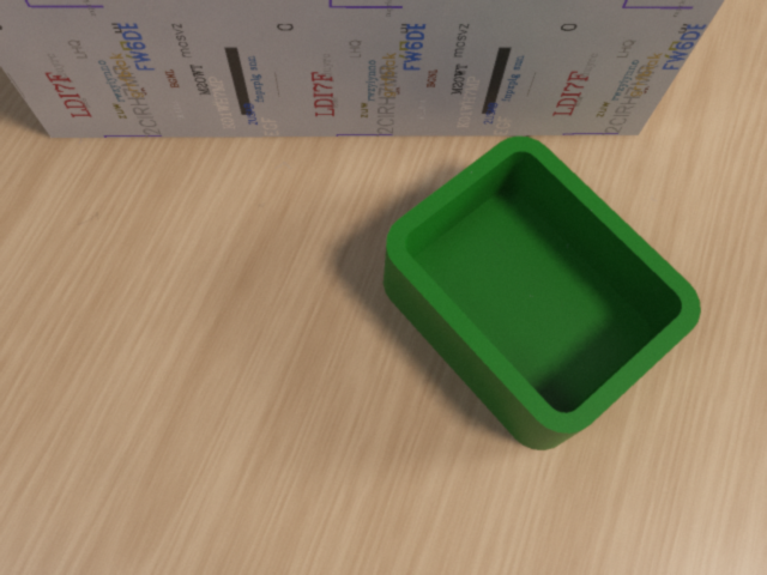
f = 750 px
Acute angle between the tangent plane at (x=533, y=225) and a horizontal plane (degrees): 0°
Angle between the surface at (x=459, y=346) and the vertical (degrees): 0°
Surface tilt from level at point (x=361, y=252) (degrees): 0°
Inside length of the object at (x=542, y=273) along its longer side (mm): 74 millimeters
